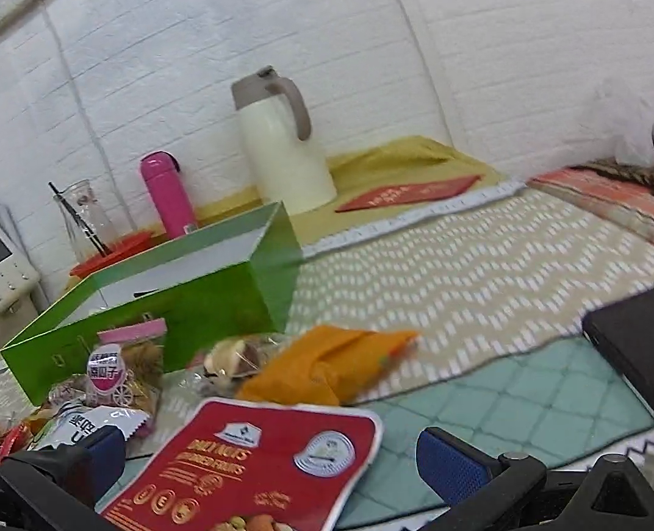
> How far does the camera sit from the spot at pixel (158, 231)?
~0.892 m
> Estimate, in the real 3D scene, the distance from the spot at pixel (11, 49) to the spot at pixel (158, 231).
~0.573 m
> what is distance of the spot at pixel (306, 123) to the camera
~0.704 m
